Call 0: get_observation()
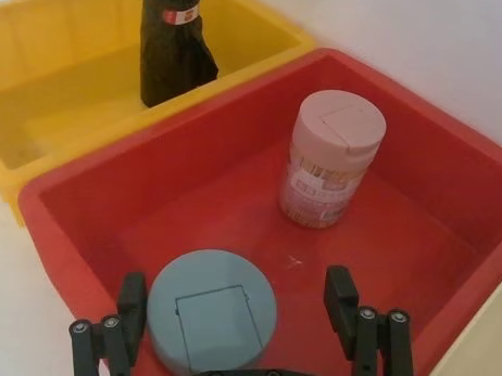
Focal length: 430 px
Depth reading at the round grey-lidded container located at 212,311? 159 mm
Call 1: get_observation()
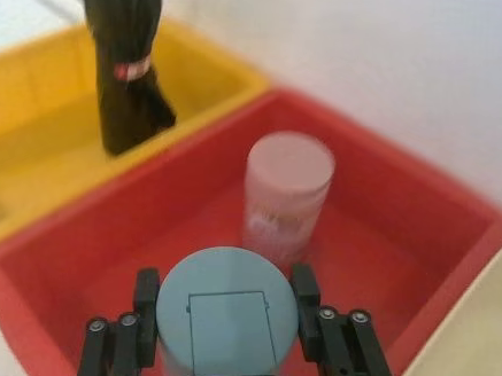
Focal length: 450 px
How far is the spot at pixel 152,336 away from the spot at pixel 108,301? 151 mm
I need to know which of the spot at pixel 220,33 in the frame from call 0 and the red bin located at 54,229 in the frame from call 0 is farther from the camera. the spot at pixel 220,33 in the frame from call 0
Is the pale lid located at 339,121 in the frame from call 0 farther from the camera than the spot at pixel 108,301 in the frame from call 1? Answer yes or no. no
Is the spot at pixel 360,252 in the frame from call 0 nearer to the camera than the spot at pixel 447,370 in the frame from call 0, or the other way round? the spot at pixel 447,370 in the frame from call 0
